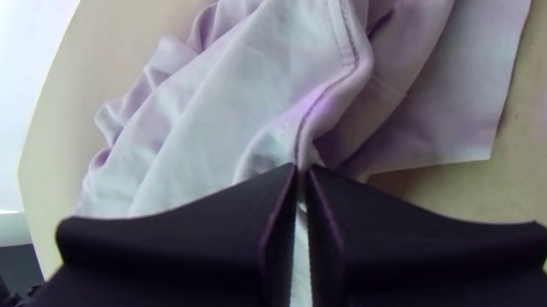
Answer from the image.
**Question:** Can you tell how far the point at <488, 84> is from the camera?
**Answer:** 12.8 cm

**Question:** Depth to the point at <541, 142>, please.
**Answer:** 12.0 cm

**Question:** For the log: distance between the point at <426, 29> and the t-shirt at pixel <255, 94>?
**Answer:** 7.6 cm

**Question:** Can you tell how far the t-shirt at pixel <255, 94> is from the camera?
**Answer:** 13.6 cm

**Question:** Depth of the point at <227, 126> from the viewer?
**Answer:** 14.4 cm

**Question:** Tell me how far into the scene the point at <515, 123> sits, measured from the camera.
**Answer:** 12.7 cm

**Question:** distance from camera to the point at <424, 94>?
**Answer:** 13.8 cm

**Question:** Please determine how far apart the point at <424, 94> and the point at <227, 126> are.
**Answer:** 8.5 cm

